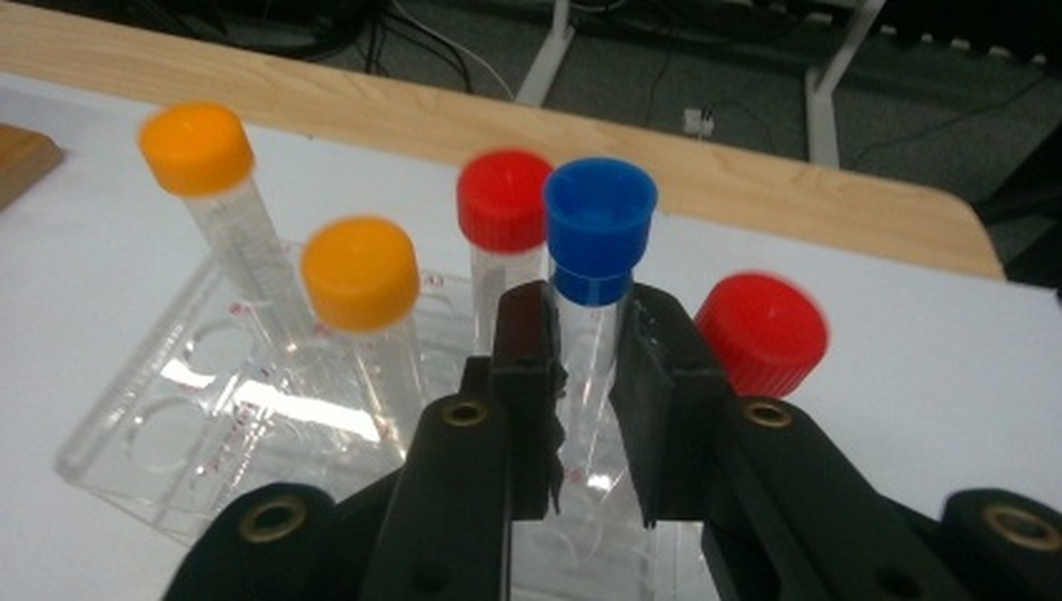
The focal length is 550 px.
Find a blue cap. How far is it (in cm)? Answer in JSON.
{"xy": [599, 189], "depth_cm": 6.9}
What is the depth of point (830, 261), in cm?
27.9
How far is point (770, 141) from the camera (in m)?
1.379
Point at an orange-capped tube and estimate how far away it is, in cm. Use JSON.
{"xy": [359, 256], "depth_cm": 9.9}
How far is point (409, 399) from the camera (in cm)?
13.3
